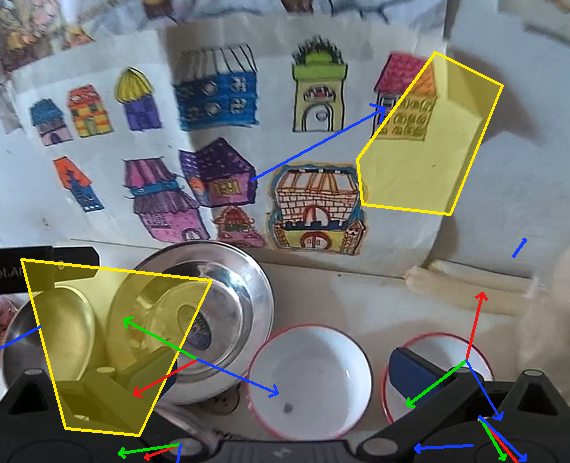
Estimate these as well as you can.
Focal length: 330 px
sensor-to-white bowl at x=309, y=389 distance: 9.0 inches.
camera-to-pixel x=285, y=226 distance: 11.0 inches.
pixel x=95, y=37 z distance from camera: 6.7 inches.
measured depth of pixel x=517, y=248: 9.4 inches.
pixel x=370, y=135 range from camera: 8.0 inches.
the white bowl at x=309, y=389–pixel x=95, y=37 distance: 11.7 inches.
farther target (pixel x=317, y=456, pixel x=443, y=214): Pixel x=443, y=214.
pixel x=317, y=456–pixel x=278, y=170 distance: 8.2 inches.
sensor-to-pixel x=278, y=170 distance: 9.5 inches.
